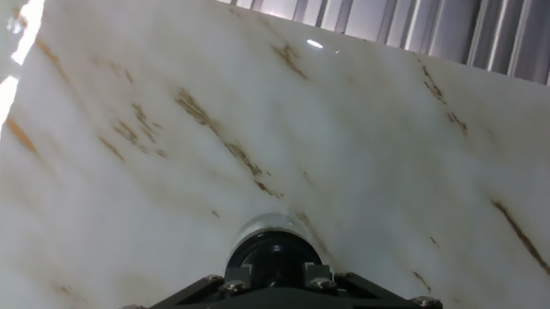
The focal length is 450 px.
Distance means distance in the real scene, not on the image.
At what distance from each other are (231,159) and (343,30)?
154 mm

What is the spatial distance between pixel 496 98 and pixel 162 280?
0.337 meters

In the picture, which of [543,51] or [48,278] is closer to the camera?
[48,278]

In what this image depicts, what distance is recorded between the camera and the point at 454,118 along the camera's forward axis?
406mm

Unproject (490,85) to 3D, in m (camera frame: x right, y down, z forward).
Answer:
(0.196, -0.063, 0.408)

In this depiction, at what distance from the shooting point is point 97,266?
389 millimetres

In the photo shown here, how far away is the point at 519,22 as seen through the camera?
415 millimetres

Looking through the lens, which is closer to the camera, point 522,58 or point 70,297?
point 70,297

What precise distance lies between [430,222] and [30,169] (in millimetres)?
349

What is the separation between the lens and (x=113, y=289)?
38.8 centimetres

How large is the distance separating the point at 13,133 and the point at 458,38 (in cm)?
40.1

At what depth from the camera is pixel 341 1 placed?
0.408 m

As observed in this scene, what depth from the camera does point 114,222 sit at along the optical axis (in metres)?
0.391

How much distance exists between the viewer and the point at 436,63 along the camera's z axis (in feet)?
1.334

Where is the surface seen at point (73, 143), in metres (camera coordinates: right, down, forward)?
(-0.172, -0.009, 0.392)

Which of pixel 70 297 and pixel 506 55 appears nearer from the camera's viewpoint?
pixel 70 297

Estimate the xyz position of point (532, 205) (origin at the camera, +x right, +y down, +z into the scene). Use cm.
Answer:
(23.2, 4.6, 40.5)

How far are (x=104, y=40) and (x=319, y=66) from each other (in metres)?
0.189

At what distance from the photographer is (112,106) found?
39.4cm

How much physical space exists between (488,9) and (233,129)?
0.853 ft

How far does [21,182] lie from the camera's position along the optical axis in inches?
15.32
